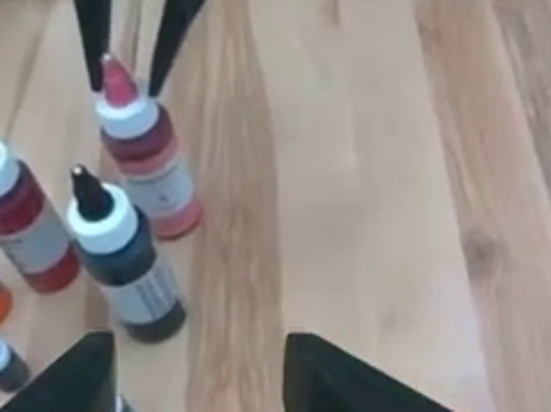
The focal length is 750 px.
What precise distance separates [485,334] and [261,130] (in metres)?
0.170

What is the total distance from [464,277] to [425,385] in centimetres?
5.9

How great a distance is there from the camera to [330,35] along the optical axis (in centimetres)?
48.5

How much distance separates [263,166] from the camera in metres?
0.430

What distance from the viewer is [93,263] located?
313 millimetres

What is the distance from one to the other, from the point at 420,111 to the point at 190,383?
0.653 ft

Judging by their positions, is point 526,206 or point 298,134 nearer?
point 526,206

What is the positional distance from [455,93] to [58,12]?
0.953 ft

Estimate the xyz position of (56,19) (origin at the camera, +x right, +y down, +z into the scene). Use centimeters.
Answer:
(-16.2, -13.9, 54.1)

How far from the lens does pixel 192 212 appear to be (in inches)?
15.93

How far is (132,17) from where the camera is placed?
528 mm

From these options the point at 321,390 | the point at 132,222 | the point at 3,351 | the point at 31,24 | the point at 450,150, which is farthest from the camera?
the point at 31,24

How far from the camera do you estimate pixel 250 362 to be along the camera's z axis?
36.0 cm

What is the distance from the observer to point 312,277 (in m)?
0.384

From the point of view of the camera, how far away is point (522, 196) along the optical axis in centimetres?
39.8

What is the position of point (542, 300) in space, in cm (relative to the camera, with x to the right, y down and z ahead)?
(11.7, 4.3, 36.4)

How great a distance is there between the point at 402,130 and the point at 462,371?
0.143 meters

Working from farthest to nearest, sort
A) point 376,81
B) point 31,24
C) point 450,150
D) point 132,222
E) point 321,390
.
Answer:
point 31,24
point 376,81
point 450,150
point 132,222
point 321,390

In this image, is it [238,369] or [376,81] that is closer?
[238,369]

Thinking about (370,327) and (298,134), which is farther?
(298,134)

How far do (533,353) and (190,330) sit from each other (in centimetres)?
15.5

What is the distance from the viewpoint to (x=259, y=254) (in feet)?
1.300

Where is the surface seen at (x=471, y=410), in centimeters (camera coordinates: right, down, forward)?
(8.1, 8.8, 33.6)
